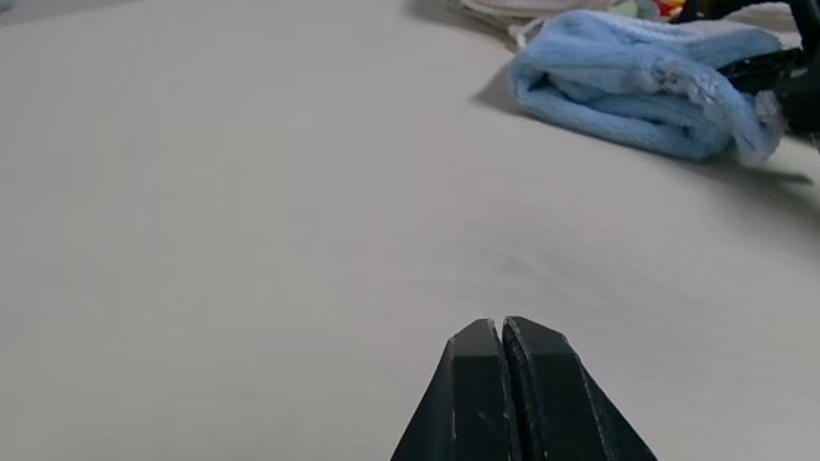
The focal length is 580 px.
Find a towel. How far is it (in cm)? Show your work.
Location: (616, 80)
Endpoints: (508, 71), (751, 97)
Apparent size = √((751 − 508)² + (97 − 71)²) = 244 px
Real size ≈ 14.5 cm
Depth = focal length × real size ÷ apparent size = 580 × 14.5 ÷ 244 = 34.5 cm
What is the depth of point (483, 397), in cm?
7.1
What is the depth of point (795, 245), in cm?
28.7
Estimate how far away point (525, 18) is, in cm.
49.6
